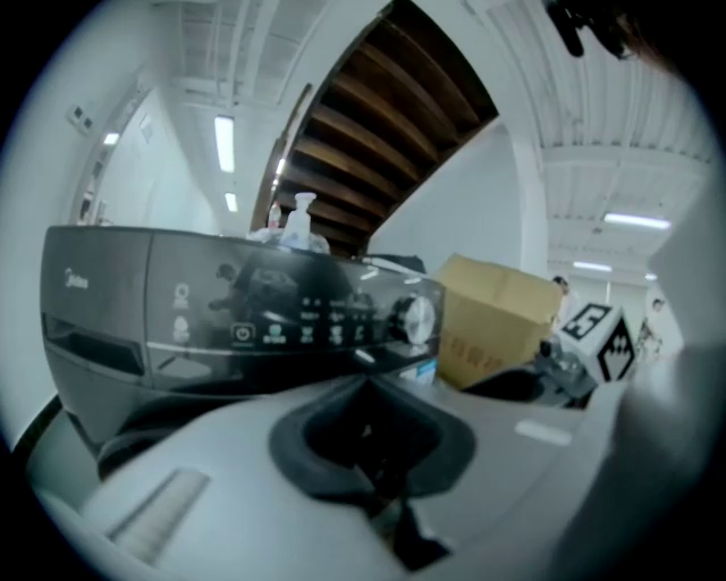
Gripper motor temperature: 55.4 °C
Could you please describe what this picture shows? A wide-angle view from a gripper shows a dark Midea appliance with a pump bottle on top, a cardboard box beside it, and the underside of a wooden staircase in a white room.
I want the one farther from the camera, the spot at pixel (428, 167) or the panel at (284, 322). the spot at pixel (428, 167)
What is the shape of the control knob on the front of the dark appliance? The control knob is round.
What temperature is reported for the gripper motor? 55.4 °C
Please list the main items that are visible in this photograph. Washing machine, pump bottle, cardboard box, staircase, marker cube, ceiling lights, people
